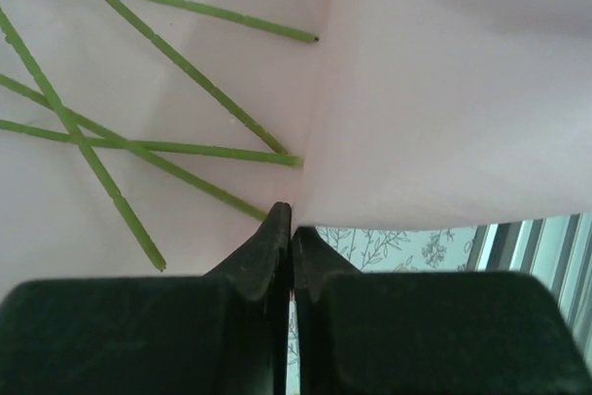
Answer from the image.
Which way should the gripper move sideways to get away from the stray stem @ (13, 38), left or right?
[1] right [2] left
[1] right
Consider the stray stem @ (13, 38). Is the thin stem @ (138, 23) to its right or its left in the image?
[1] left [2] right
[2] right
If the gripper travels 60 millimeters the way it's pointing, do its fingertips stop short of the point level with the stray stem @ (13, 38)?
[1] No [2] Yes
[2] Yes
